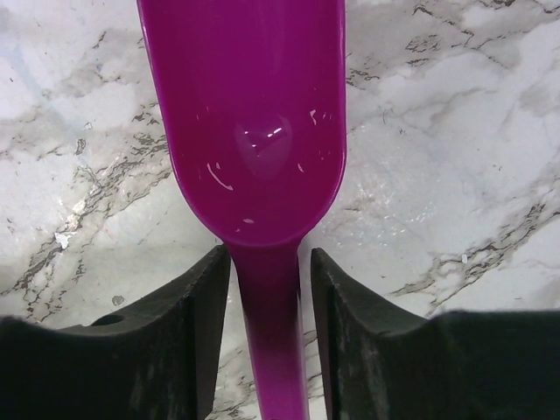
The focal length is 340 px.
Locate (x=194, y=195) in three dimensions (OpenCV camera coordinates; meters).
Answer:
(-0.031, -0.006, 0.120)

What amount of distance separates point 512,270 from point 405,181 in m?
0.075

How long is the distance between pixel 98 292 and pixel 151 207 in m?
0.051

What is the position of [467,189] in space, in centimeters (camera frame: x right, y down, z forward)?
(8.7, -1.1, 16.0)

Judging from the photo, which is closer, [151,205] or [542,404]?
[542,404]

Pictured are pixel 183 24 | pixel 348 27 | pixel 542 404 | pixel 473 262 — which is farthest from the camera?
pixel 473 262

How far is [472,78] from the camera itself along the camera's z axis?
0.148 metres

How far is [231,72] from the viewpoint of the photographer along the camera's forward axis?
4.43 inches

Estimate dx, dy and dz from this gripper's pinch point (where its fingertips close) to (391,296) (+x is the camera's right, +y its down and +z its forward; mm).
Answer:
(60, 22, 22)

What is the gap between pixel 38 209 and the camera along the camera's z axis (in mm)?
152

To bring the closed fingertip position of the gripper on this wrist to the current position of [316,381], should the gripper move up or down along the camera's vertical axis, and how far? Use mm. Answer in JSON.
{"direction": "down", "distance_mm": 30}

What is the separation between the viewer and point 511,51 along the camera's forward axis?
0.479ft

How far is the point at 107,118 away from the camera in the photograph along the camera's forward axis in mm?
144

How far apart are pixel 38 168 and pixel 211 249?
0.083 m

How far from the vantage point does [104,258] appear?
159 millimetres

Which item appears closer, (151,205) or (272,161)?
(272,161)

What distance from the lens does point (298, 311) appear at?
0.486 ft

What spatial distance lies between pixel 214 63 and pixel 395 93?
0.080 m

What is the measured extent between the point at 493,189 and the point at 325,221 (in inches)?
3.19

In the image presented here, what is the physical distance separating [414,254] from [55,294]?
173 millimetres

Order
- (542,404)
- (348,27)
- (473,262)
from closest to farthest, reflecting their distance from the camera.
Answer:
1. (542,404)
2. (348,27)
3. (473,262)

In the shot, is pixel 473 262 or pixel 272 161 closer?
pixel 272 161

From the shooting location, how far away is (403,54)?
0.144m

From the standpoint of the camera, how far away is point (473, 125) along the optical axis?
0.153m

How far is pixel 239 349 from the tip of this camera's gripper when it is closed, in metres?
0.058

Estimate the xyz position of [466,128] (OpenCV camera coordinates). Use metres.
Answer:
(0.083, -0.038, 0.153)

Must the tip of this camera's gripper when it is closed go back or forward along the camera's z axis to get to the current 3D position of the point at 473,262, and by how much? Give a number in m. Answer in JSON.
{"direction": "forward", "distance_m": 0.020}
